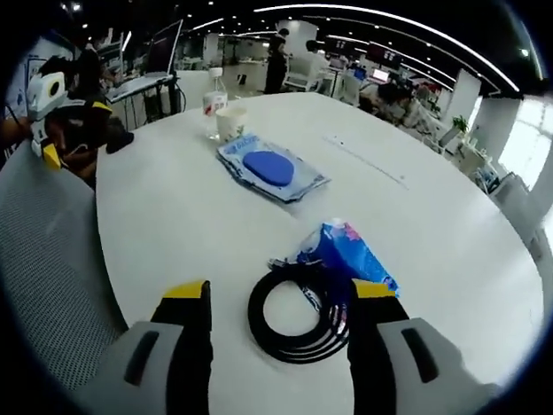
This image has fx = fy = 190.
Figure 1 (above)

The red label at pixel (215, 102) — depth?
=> It's 0.362 metres away.
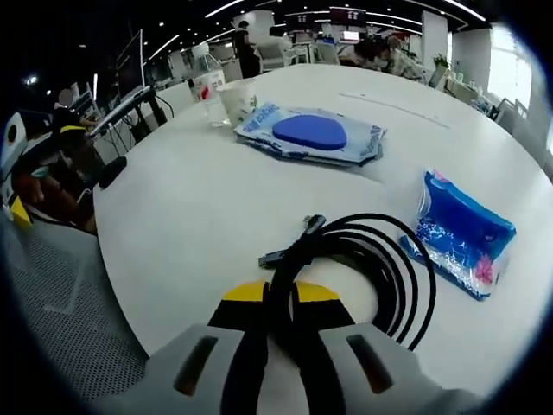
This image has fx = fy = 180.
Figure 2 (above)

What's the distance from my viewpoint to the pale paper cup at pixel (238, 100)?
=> That's 0.261 metres.
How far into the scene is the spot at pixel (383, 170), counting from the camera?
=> 0.190 metres or so.
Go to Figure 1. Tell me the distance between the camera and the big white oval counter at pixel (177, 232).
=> 0.237 metres, roughly.
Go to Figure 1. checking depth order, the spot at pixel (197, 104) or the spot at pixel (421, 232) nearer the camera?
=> Looks like the spot at pixel (421, 232).
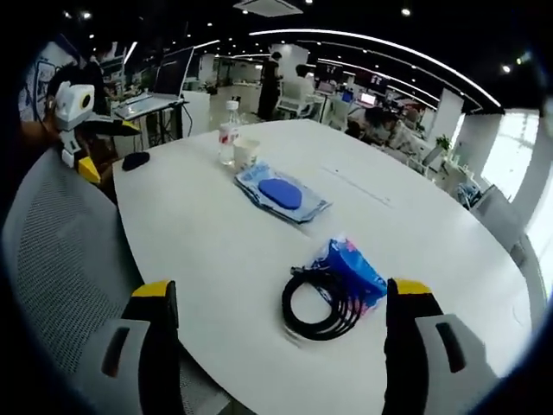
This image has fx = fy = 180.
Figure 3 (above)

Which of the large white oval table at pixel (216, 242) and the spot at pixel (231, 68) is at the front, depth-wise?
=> I'd say the large white oval table at pixel (216, 242).
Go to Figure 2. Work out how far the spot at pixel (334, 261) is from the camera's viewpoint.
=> Maybe 0.133 metres.
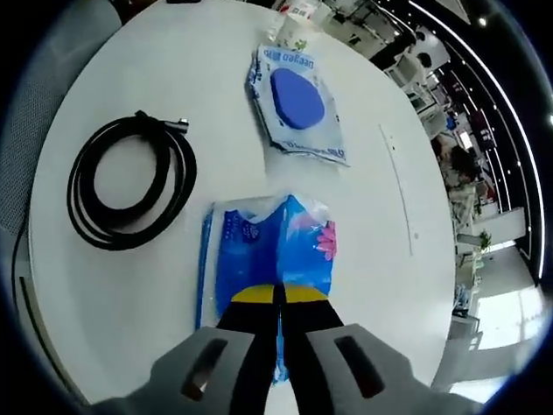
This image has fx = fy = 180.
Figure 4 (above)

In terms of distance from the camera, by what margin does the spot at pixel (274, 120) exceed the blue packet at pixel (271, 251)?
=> The spot at pixel (274, 120) is 0.074 metres farther back.
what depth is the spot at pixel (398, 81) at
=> The camera is 1.757 metres from the spot at pixel (398, 81).
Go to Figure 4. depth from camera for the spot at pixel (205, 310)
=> It's roughly 0.124 metres from the lens.
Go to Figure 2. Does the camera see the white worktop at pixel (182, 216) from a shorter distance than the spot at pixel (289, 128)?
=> Yes
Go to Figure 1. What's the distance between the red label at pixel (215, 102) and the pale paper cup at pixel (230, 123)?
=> Around 0.075 metres.
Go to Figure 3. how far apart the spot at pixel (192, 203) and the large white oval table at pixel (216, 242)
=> Roughly 0.121 metres in a straight line.
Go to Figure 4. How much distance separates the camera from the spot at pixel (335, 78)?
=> The spot at pixel (335, 78) sits about 0.309 metres away.
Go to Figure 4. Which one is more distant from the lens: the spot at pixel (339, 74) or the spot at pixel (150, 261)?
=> The spot at pixel (339, 74) is farther.
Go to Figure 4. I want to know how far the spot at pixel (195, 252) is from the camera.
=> That's 0.134 metres.
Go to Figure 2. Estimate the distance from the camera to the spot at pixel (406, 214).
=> It's roughly 0.147 metres from the lens.
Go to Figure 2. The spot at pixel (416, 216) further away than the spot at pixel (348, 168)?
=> No
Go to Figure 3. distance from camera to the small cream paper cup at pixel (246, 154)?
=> About 0.433 metres from the camera.
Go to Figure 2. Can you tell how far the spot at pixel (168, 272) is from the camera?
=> Approximately 0.143 metres.
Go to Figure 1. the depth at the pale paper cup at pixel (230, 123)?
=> The camera is 0.358 metres from the pale paper cup at pixel (230, 123).
